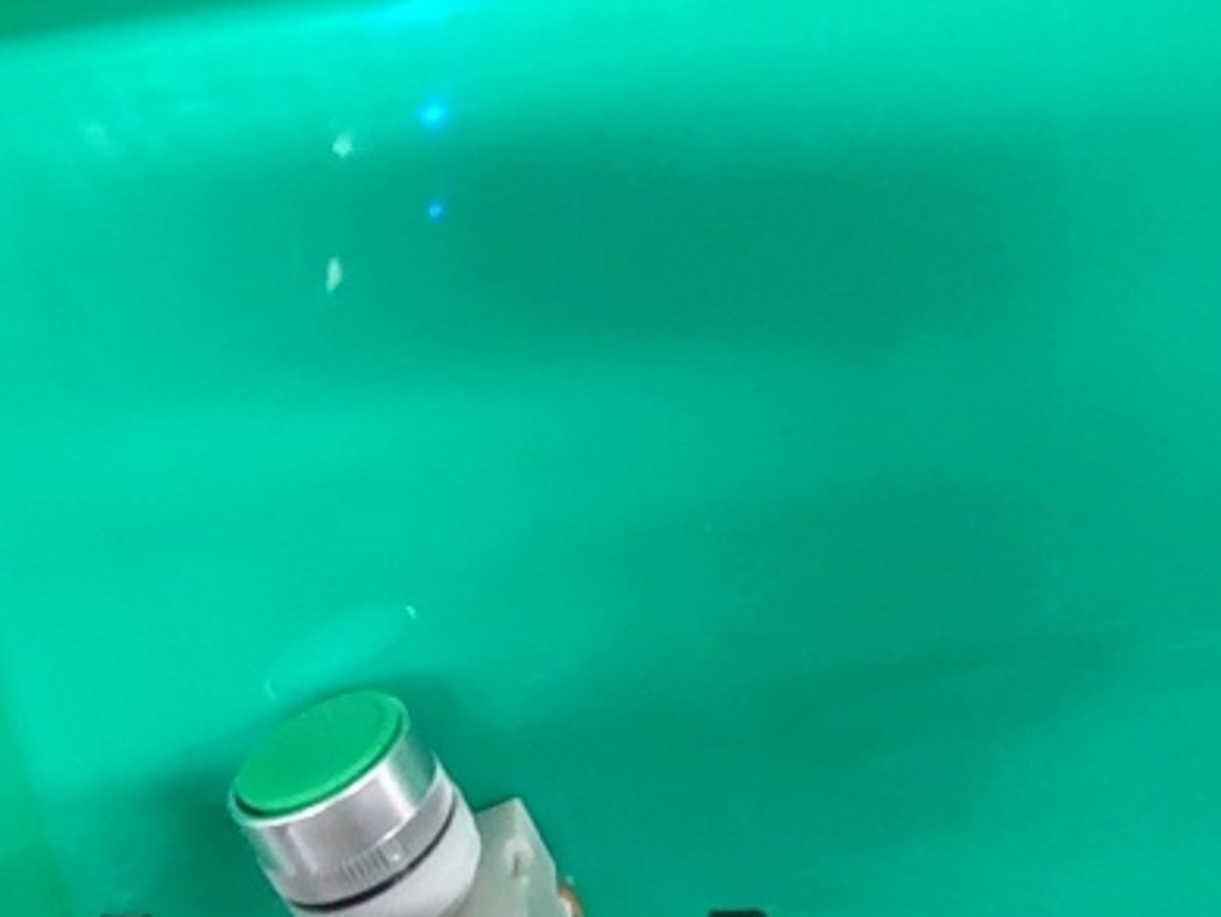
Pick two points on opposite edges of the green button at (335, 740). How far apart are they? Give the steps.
Actual span ≈ 2.4 cm
Opposite edges: (244, 802), (395, 701)
Apparent span = √((395 − 244)² + (802 − 701)²) = 182 px
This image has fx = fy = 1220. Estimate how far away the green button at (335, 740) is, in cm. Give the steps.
Distance = focal length × actual span ÷ apparent span = 1220 × 2.4 ÷ 182 = 16.1 cm
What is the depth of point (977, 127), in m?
0.148
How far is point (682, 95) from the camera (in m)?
0.146
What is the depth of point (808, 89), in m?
0.146
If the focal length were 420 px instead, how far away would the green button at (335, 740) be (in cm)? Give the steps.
Distance = focal length × actual span ÷ apparent span = 420 × 2.4 ÷ 182 = 5.5 cm
